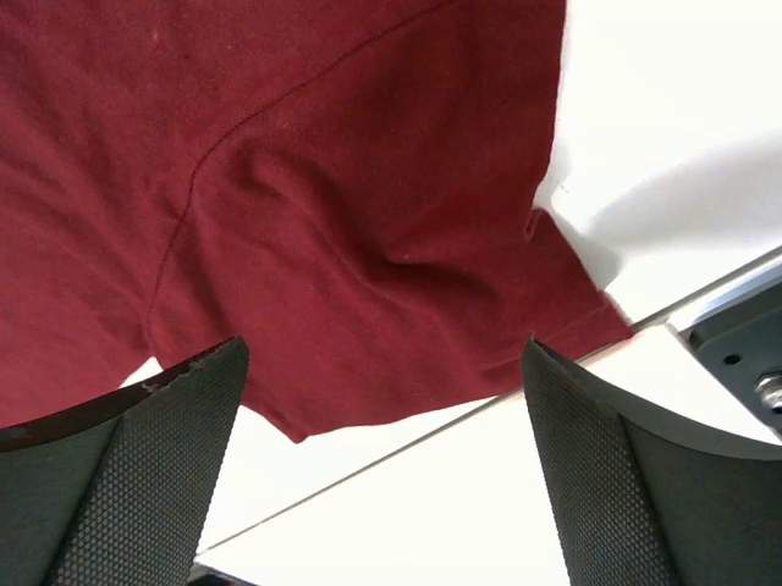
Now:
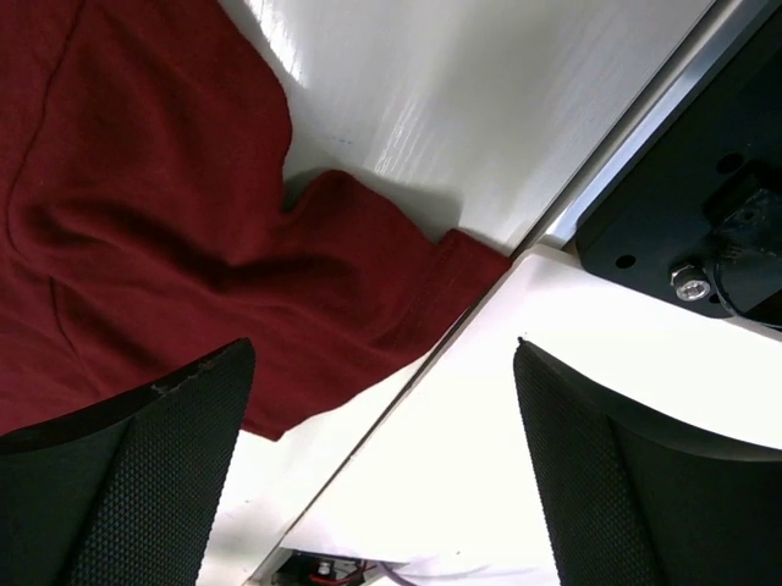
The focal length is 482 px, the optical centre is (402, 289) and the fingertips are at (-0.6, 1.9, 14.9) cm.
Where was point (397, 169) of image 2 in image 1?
[591, 227]
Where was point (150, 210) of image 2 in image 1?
[349, 185]
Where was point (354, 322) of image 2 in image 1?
[481, 347]
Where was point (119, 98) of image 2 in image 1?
[411, 82]
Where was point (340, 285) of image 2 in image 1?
[486, 309]
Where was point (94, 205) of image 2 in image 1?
[300, 162]
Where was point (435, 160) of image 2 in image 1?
[627, 231]
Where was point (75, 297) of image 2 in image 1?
[195, 240]
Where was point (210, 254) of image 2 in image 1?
[376, 243]
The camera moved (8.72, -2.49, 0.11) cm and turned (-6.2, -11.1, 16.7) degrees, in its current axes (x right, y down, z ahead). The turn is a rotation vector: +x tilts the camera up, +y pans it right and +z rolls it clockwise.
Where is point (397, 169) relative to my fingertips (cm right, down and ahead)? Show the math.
Match in image 1: (591, 227)
Lens distortion: small
With the camera's turn undone = (591, 227) rotated by (6.2, 11.1, -16.7) degrees = (677, 91)
Shift in x = 677 - 397 = 280 px
Pixels from centre = 677 - 402 = 275 px
Depth = (focal length · move right - pixels from centre · move ahead) / shift = (482 · 8.72 - 275 · 0.11) / 280 = (4203.04 - 30.25) / 280 = 4172.79 / 280 = 14.9 cm
Right of the camera = (x - centre x) · depth / focal length = (397 - 402) · 14.9 / 482 = -0.2 cm
Down from the camera = (y - centre y) · depth / focal length = (169 - 289) · 14.9 / 482 = -3.7 cm
From the fingertips = (right, down, depth) - fingertips = (-0.2, -3.7, 14.9) - (-0.6, 1.9, 14.9) = (0.4, -5.6, 0.0) cm
Between the fingers? no
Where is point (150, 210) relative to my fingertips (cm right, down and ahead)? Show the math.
Match in image 1: (349, 185)
Lens distortion: small
With the camera's turn undone = (349, 185) rotated by (6.2, 11.1, -16.7) degrees = (405, 137)
Shift in x = 405 - 150 = 255 px
Pixels from centre = 405 - 402 = 3 px
Depth = (focal length · move right - pixels from centre · move ahead) / shift = (482 · 8.72 - 3 · 0.11) / 255 = (4203.04 - 0.33) / 255 = 4202.71 / 255 = 16.5 cm
Right of the camera = (x - centre x) · depth / focal length = (150 - 402) · 16.5 / 482 = -8.6 cm
Down from the camera = (y - centre y) · depth / focal length = (210 - 289) · 16.5 / 482 = -2.7 cm
From the fingertips = (right, down, depth) - fingertips = (-8.6, -2.7, 16.5) - (-0.6, 1.9, 14.9) = (-8.0, -4.6, 1.6) cm
Between the fingers? no
